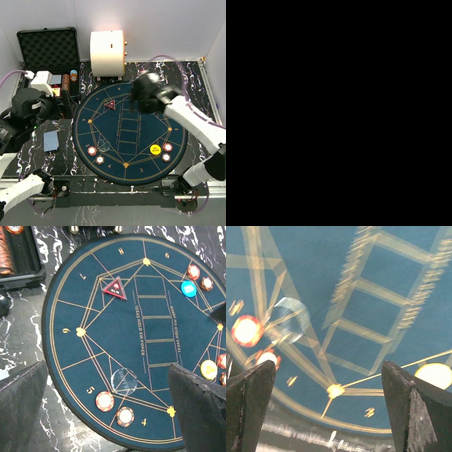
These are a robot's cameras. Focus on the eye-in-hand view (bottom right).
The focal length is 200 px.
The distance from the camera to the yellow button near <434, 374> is 32 cm.
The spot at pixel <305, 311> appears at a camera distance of 31 cm.
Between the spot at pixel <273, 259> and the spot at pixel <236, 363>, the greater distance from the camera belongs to the spot at pixel <236, 363>.
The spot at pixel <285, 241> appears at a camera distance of 28 cm.
